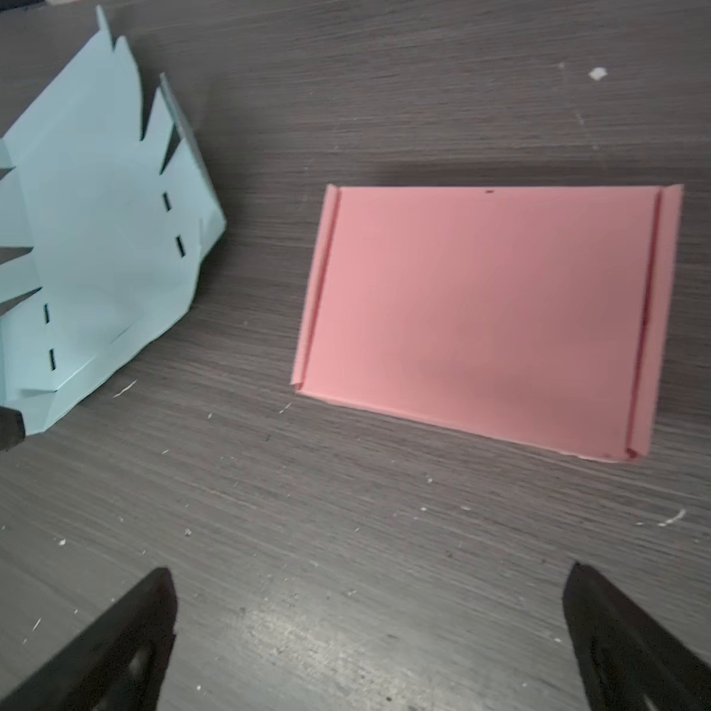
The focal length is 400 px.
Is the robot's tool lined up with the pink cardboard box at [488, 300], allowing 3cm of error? no
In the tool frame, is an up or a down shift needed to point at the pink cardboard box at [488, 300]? up
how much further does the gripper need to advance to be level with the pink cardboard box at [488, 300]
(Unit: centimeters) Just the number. 10.4
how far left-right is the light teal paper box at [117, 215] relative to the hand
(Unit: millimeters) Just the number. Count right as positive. -229
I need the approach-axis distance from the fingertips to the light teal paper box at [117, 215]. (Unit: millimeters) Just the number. 295
